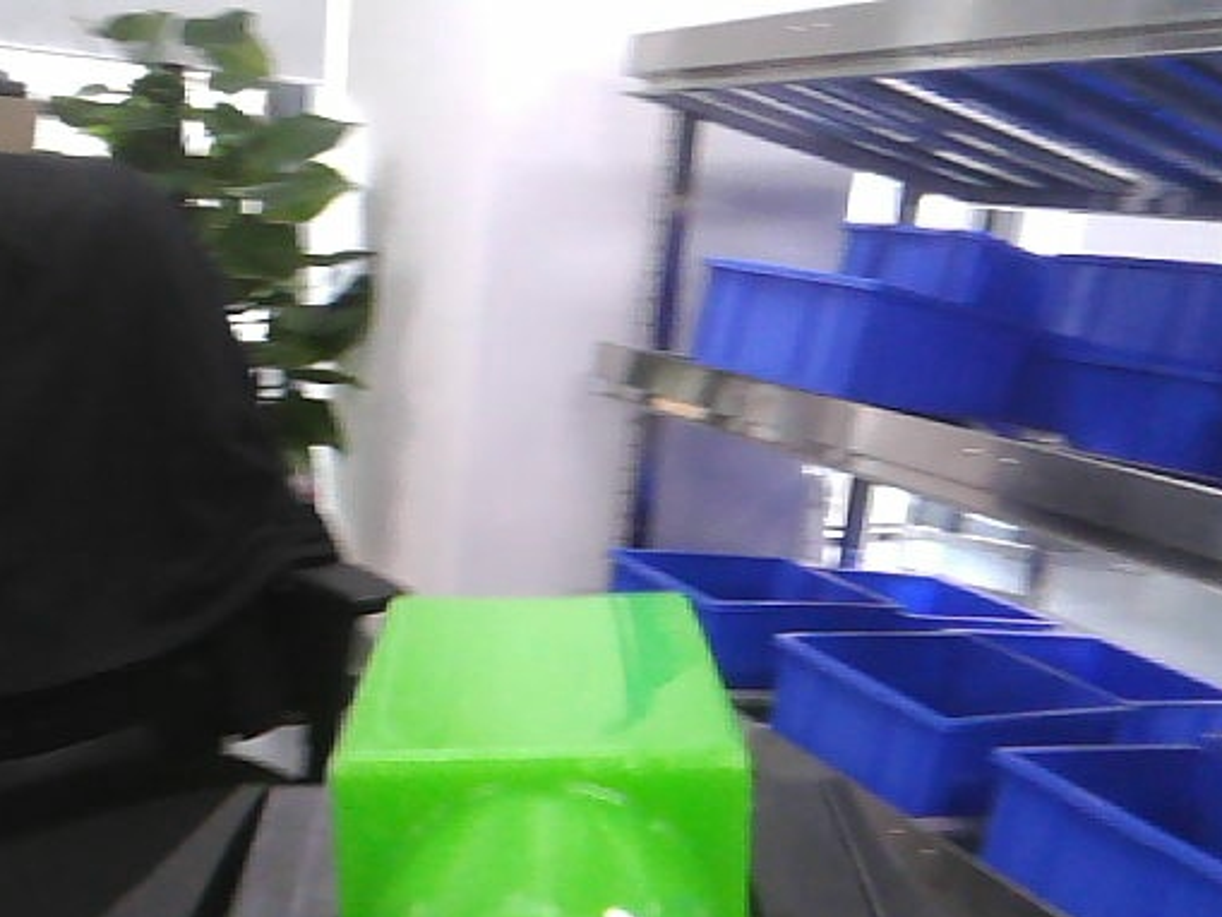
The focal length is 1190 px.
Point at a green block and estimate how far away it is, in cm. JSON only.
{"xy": [543, 721], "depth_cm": 8.9}
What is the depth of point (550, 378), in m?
2.42
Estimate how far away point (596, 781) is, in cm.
8.3
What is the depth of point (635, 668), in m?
0.10
